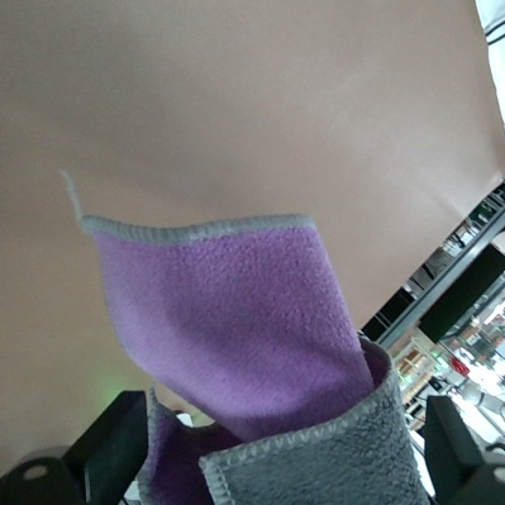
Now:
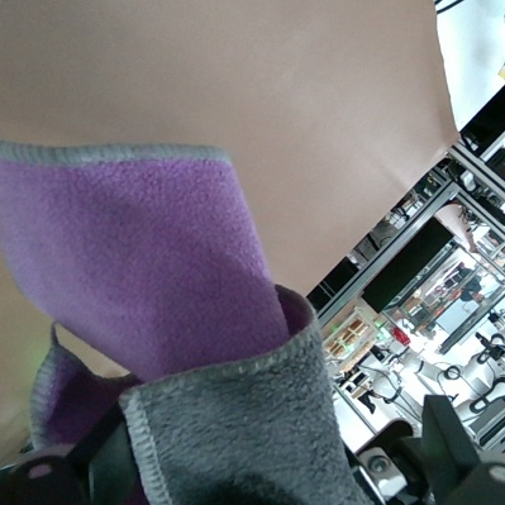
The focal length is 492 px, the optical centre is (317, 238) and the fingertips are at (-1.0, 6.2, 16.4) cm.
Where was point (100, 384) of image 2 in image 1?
[191, 435]
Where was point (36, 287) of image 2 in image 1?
[140, 349]
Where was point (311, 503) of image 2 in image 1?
out of view
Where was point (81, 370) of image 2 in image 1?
[175, 424]
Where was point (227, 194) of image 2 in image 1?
[314, 259]
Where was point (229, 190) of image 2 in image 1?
[316, 255]
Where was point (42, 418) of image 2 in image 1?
[147, 477]
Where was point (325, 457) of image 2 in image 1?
out of view
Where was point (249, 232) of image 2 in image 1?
[336, 293]
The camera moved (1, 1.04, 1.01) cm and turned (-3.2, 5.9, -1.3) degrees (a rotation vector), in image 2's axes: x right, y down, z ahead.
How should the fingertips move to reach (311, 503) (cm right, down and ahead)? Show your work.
Match in image 1: out of view, so can't triangulate
Depth ~ 15.1 cm
Right of the camera = (x - centre x) * depth / focal length = (311 - 317) * 15.1 / 492 = -0.2 cm
Down from the camera = (y - centre y) * depth / focal length = (503 - 238) * 15.1 / 492 = 8.1 cm
Offset = (right, down, depth) - fingertips = (-0.2, 8.1, 15.1) - (-1.0, 6.2, 16.4) = (0.8, 1.9, -1.3) cm
Between the fingers? no
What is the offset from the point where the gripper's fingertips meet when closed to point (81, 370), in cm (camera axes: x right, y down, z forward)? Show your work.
Match in image 1: (175, 424)
Lens distortion: small
Without the rotation = (175, 424) rotated by (3.2, -5.9, 1.3) degrees = (118, 395)
Parallax in x = 118 - 81 = 37 px
Pixels from centre = 118 - 317 = -199 px
Depth = (focal length * move right - pixels from centre * move ahead) / parallax = (492 * 1 - (-199) * 1.01) / 37 = (492 - (-200.99)) / 37 = 692.99 / 37 = 18.7 cm
Right of the camera ~ -9.1 cm
Down from the camera ~ 5.1 cm
Offset = (right, down, depth) - fingertips = (-9.1, 5.1, 18.7) - (-1.0, 6.2, 16.4) = (-8.1, -1.1, 2.3) cm
Between the fingers? no
